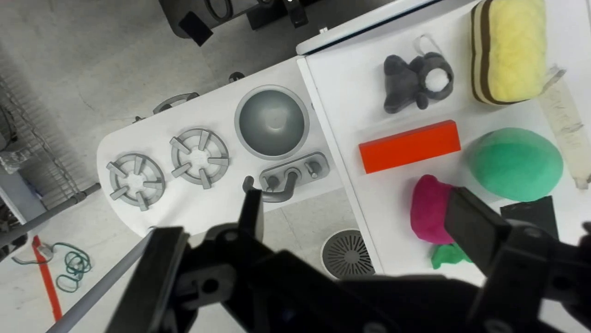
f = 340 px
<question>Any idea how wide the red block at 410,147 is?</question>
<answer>3.1 cm.</answer>
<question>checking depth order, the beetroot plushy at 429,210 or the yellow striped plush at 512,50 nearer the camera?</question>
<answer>The yellow striped plush.</answer>
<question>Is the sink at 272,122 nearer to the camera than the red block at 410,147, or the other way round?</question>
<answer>The red block.</answer>
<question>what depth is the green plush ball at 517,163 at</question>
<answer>28.0 cm.</answer>
